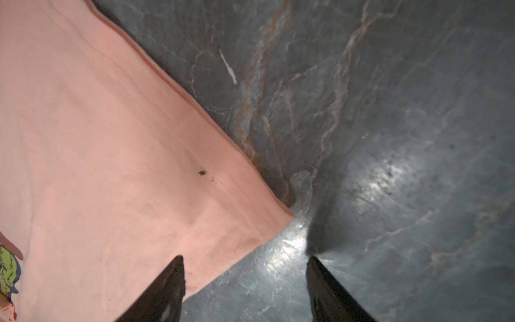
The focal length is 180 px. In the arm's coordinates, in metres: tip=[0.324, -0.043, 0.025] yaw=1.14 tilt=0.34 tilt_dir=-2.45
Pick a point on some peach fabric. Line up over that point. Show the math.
Peach fabric: pixel (110, 141)
Going straight down, the gripper lands at: (251, 243)
Offset right in the picture ≈ -0.094 m
Offset up in the picture ≈ 0.053 m
Picture right, in the arm's axes = (cos(yaw), sin(yaw)) = (cos(1.14), sin(1.14)) = (0.418, 0.909)
Picture up, in the arm's axes = (-sin(yaw), cos(yaw)) = (-0.909, 0.418)
Move = offset right × picture right + offset up × picture up = -0.094 × (0.418, 0.909) + 0.053 × (-0.909, 0.418) = (-0.087, -0.063) m
New position = tip + move = (0.324, -0.043) + (-0.087, -0.063) = (0.237, -0.106) m
Length of the move = √((-0.087)² + (-0.063)²) = 0.107 m
Lined up to begin with (within 0.02 m)? 0.107 ≥ 0.02, so no
